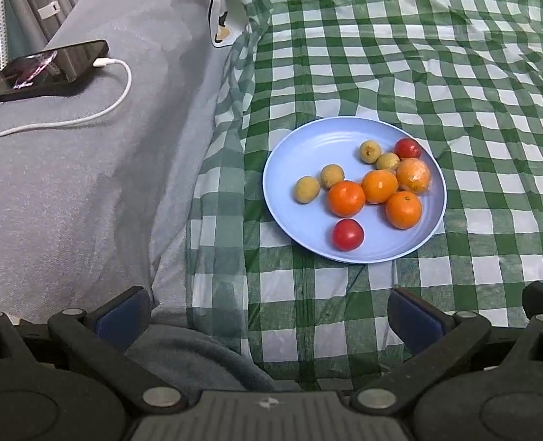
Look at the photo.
Comparing the checked cloth at (503, 71) with the blue plate at (282, 174), the nearer to the camera is the blue plate.
Comparing pixel (221, 289) with pixel (48, 206), the nearer to the camera is pixel (48, 206).
Comparing pixel (139, 355) with pixel (393, 124), the nearer to the camera is pixel (139, 355).
Comparing pixel (413, 92) with pixel (463, 353), the nearer to the camera is pixel (463, 353).
Measured from the camera, pixel (326, 104) is 446 mm away.
